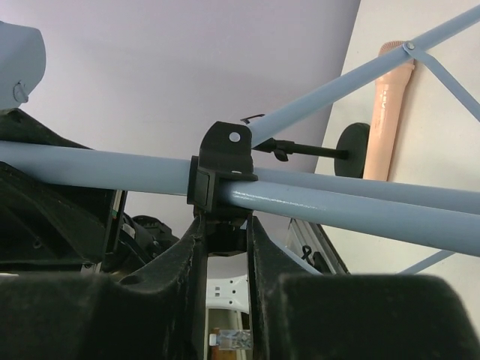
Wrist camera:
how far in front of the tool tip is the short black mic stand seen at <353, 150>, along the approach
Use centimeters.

27.4

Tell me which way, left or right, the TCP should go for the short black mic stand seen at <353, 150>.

right

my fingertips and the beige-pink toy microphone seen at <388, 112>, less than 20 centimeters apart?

No.

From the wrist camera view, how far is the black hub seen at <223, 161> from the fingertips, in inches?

1.3

